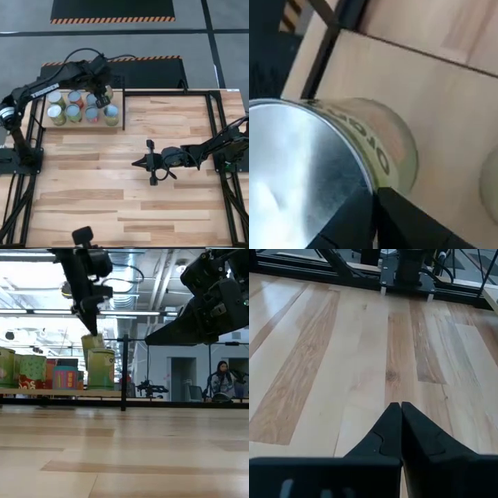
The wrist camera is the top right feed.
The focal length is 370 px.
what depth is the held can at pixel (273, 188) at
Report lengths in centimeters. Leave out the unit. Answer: 12.4
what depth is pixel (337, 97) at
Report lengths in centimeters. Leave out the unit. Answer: 27.1
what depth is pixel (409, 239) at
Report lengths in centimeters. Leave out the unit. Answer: 7.4
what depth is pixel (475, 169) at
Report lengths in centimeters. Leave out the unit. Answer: 25.0
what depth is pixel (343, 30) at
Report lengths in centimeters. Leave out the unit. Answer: 27.5
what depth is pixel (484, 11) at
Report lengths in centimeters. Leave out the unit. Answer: 30.4
